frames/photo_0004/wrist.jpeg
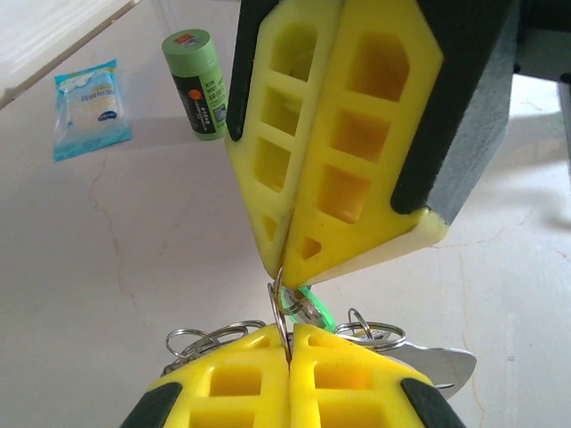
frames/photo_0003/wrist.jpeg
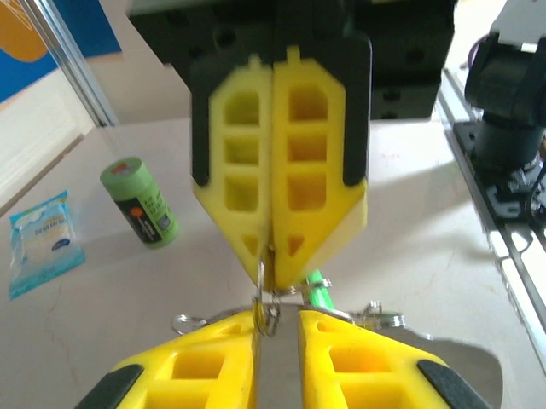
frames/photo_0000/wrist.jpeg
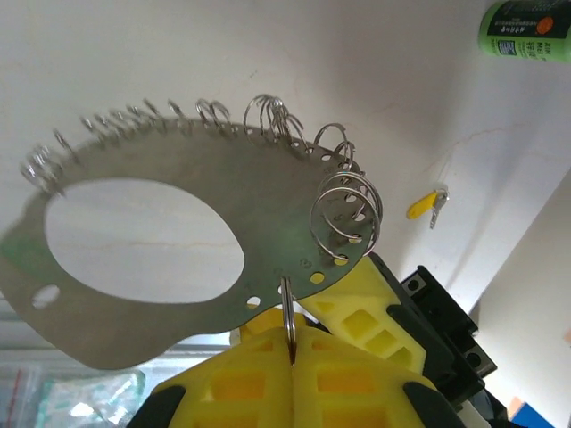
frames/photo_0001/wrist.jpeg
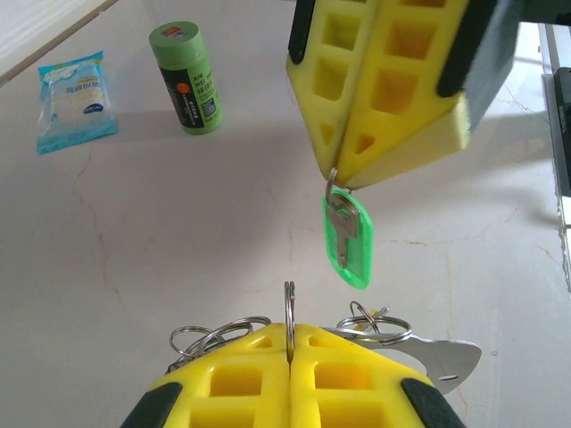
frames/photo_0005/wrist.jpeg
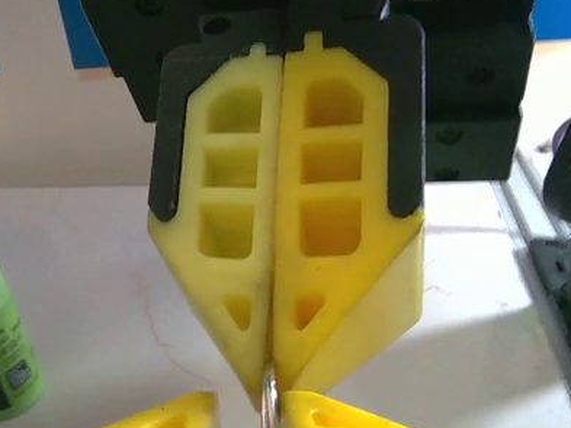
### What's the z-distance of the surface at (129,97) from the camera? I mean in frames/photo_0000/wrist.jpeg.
I'd estimate 23.9 centimeters.

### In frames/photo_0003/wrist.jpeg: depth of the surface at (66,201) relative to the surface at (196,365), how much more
It's 45.6 centimeters farther away.

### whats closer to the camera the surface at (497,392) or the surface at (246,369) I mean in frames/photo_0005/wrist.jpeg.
The surface at (246,369) is the nearer one.

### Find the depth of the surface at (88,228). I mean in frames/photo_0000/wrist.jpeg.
The surface at (88,228) sits about 26.6 centimeters away.

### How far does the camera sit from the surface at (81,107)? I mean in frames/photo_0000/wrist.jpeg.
Looks like 22.9 centimeters.

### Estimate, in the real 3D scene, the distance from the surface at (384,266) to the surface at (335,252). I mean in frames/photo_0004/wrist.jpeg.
About 23.7 centimeters.

